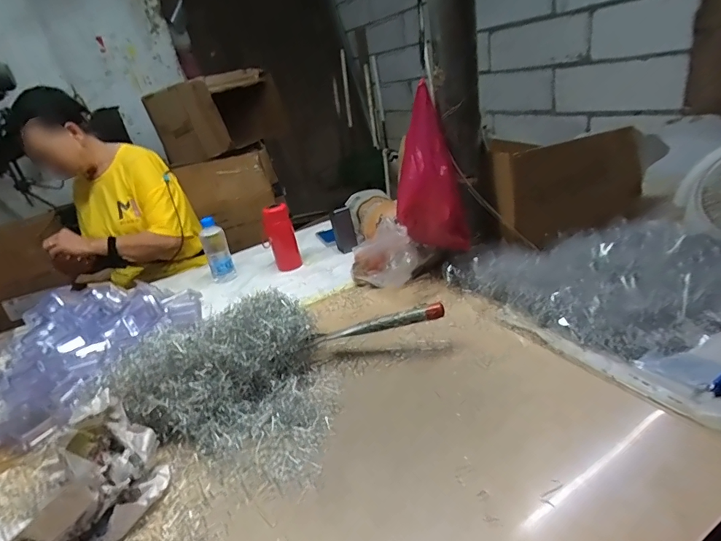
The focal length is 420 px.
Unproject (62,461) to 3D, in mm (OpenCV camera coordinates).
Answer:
(-352, 226, 494)

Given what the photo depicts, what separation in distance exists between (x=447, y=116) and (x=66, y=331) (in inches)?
33.65

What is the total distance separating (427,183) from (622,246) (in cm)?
38.8

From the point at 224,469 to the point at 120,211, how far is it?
995 mm

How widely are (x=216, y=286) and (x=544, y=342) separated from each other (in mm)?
831

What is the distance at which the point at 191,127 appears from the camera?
1949 millimetres

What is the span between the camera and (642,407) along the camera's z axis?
547 millimetres

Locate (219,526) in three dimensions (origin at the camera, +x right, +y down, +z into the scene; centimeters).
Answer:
(-16.7, 30.3, 49.5)

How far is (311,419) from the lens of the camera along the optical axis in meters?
0.618

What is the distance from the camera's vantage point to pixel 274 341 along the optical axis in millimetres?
674

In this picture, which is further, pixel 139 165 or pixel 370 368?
pixel 139 165

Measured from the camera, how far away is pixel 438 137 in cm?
80.4

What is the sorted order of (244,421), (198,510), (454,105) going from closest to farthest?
(198,510) → (244,421) → (454,105)

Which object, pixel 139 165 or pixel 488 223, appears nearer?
pixel 488 223

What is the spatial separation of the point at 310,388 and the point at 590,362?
43.9cm

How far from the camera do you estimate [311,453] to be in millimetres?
570

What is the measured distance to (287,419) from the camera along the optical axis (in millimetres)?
621

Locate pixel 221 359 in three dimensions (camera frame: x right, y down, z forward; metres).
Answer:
(-0.214, 0.137, 0.642)

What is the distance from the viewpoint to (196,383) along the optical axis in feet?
2.036

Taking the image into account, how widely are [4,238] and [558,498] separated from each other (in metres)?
2.274

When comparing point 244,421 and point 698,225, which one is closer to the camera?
point 244,421

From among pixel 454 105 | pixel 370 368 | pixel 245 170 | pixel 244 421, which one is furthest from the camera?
pixel 245 170

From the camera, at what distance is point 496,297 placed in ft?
2.704
